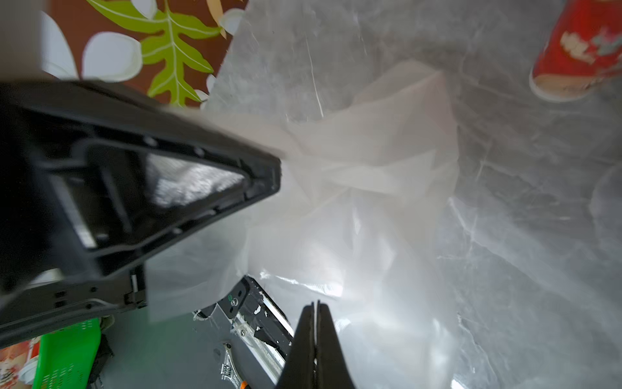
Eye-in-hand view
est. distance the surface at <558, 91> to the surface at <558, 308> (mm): 206
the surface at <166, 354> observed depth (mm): 481
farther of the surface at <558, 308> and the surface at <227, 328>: surface at <227, 328>
